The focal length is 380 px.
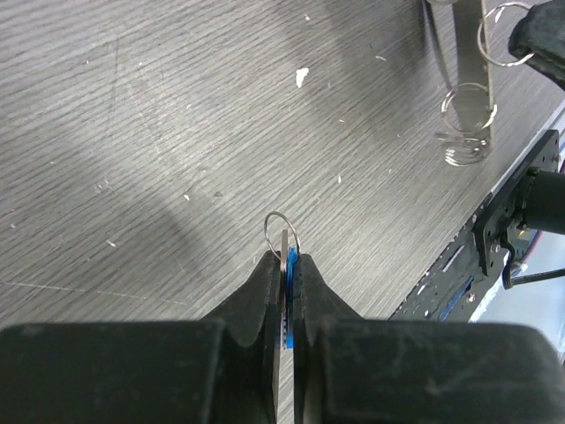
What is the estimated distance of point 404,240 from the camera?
0.919ft

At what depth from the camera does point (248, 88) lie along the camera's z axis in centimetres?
17.0

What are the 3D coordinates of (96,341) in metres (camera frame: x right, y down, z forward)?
(-0.016, 0.011, 0.033)

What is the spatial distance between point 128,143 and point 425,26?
20.6 centimetres

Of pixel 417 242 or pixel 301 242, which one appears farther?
pixel 417 242

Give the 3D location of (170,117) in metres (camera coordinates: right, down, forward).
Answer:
(-0.043, -0.037, 0.150)

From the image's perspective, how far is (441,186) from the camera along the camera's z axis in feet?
0.985

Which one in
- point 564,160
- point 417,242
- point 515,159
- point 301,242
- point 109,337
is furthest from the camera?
point 564,160

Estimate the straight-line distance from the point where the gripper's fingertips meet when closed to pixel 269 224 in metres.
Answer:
0.046

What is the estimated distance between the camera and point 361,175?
0.764ft

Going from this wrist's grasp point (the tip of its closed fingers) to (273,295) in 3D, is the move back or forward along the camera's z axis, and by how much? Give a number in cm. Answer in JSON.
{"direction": "back", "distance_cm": 5.2}

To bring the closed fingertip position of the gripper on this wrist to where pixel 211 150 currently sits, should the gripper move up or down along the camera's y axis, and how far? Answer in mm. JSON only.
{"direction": "up", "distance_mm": 45}

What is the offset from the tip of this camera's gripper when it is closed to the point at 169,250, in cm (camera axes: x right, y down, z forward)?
(-4.8, -0.3, 1.1)

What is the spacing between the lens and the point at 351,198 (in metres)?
0.230

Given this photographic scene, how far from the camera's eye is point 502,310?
448mm

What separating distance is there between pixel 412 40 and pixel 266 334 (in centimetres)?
23.1

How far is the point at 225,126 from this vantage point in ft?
0.546

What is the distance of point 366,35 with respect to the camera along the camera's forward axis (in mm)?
213

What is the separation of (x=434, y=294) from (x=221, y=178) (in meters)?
0.241

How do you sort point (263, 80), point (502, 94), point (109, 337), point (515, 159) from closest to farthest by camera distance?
point (109, 337) → point (263, 80) → point (502, 94) → point (515, 159)

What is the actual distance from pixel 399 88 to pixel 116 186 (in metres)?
0.182

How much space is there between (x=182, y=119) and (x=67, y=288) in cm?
7.6

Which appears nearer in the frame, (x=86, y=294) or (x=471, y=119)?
(x=86, y=294)

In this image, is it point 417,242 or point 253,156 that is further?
point 417,242

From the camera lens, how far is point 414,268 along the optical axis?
29.7cm

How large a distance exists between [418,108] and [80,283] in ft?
0.744

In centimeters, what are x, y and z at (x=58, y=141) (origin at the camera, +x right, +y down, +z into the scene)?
(-7.4, -2.3, 12.7)
